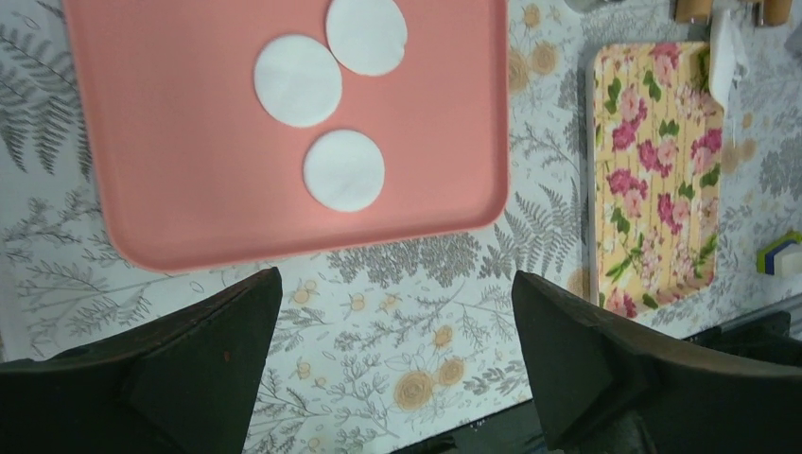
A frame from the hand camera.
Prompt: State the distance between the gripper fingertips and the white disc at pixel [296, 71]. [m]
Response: Roughly 0.204 m.

